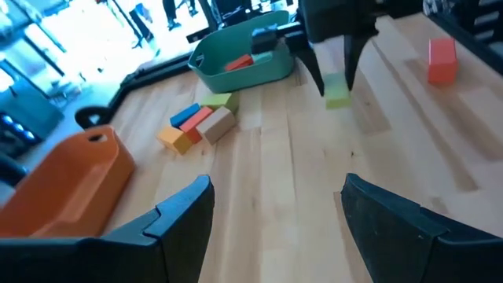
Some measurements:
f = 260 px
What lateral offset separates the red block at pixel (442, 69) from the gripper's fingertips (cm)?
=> right by 23.9 centimeters
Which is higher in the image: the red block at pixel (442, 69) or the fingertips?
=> the red block at pixel (442, 69)
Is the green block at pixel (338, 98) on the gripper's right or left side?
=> right
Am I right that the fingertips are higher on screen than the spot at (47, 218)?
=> yes
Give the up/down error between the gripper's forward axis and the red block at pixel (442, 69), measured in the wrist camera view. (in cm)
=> up by 3.4 centimeters
